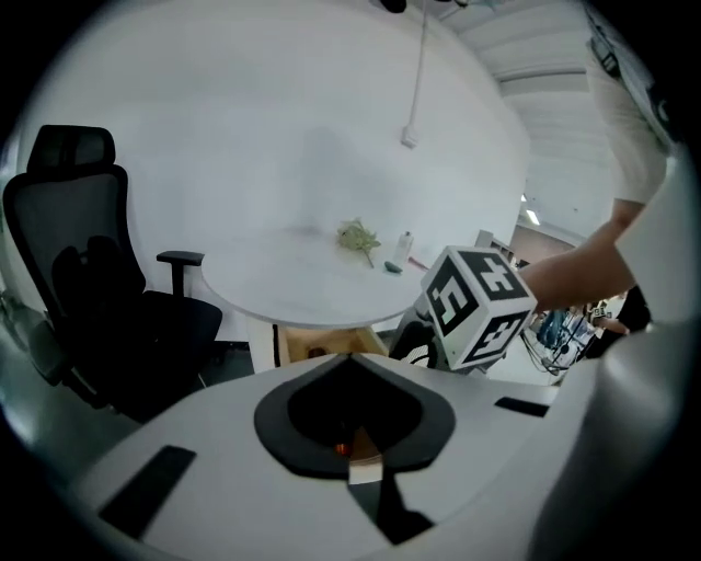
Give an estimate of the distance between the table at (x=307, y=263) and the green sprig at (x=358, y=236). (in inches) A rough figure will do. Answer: Somewhere around 11 in.
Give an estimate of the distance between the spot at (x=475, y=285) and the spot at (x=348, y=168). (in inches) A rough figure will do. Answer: Somewhere around 29 in.
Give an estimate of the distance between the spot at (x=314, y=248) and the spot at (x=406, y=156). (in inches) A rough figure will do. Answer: Somewhere around 28 in.
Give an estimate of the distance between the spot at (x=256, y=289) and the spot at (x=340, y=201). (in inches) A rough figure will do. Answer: Somewhere around 24 in.
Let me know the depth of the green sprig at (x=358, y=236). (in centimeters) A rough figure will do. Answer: Its depth is about 57 cm.
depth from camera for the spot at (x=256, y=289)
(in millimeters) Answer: 221 mm, roughly.
